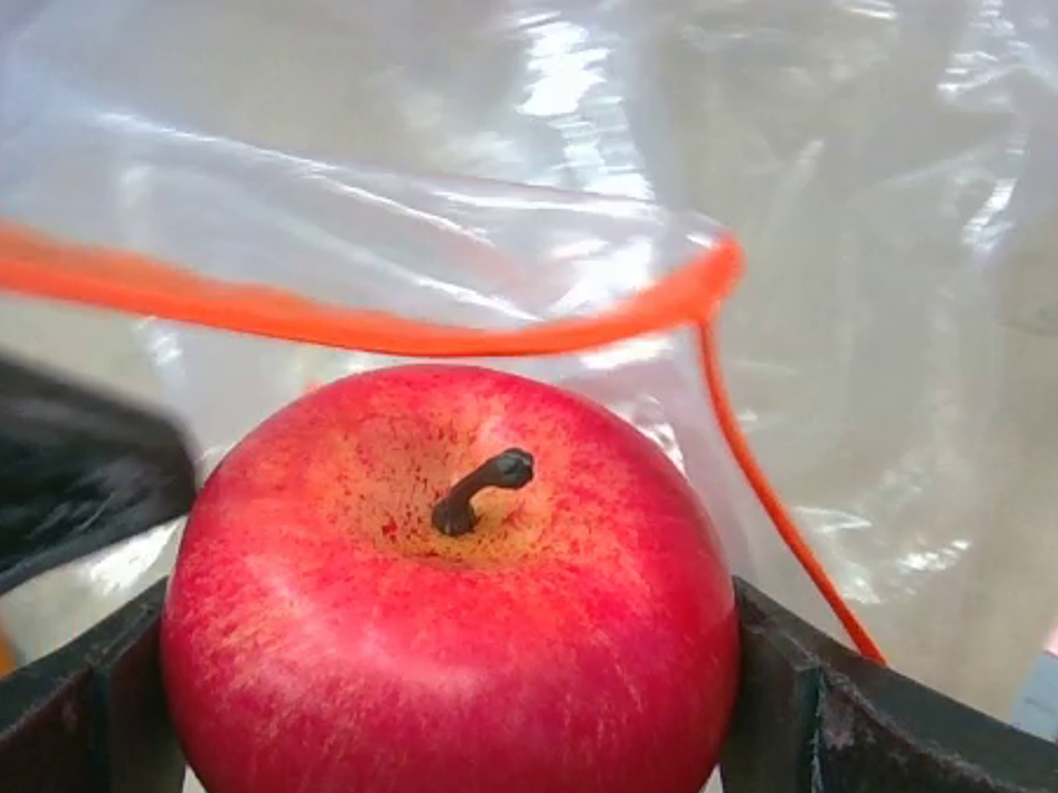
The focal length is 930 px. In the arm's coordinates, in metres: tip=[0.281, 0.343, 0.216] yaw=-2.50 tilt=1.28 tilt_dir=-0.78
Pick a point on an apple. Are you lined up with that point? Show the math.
Apple: at (449, 606)
Spot straight below the gripper: (456, 598)
Gap right in the image ≈ 0.019 m
Gap up in the image ≈ -0.013 m
Image right, in the arm's axes = (cos(yaw), sin(yaw)) = (cos(-2.50), sin(-2.50)) = (-0.801, -0.598)
Image up, in the arm's axes = (-sin(yaw), cos(yaw)) = (0.598, -0.801)
Move = gap right * image right + gap up * image up = 0.019 * (-0.801, -0.598) + (-0.013) * (0.598, -0.801) = (-0.023, -0.001) m
Target = tip + move = (0.281, 0.343) + (-0.023, -0.001) = (0.258, 0.342) m
Distance to move = sqrt((-0.023)^2 + (-0.001)^2) = 0.023 m
Lined up (within 0.02 m)? 0.023 >= 0.02, so no
